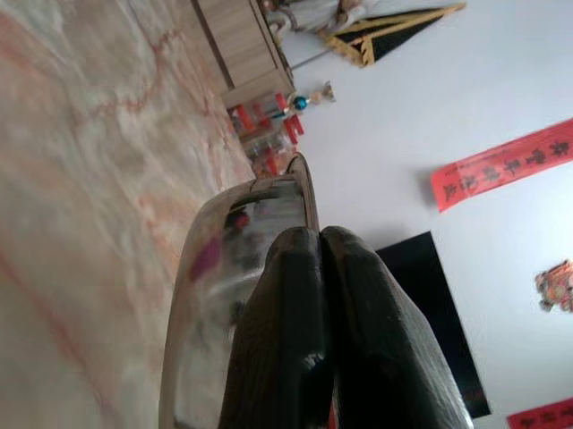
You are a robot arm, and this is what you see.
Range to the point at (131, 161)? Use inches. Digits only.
13.9
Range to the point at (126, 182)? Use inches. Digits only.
13.0
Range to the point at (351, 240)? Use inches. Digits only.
3.3
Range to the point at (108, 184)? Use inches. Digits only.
11.9
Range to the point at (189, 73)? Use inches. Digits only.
26.9
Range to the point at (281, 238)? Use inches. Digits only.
3.4
